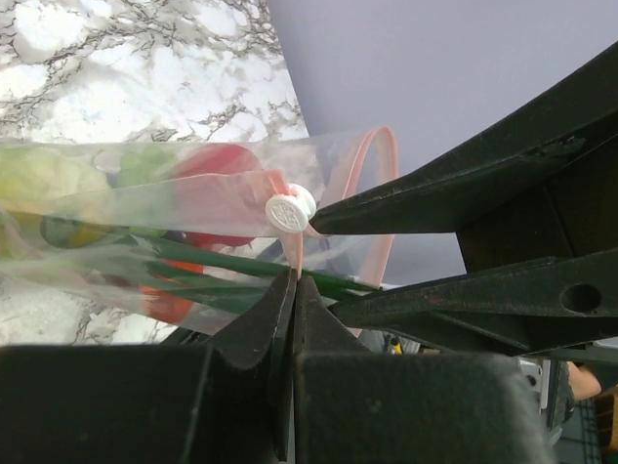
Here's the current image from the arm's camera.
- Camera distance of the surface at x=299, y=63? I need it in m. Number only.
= 0.700
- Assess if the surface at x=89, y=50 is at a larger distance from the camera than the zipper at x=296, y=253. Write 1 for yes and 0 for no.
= 1
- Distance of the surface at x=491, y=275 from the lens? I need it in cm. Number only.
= 11.8
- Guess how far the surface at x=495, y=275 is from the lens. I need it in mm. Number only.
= 117
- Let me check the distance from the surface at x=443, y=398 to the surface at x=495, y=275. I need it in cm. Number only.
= 9.8
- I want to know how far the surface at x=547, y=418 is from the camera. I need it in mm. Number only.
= 621
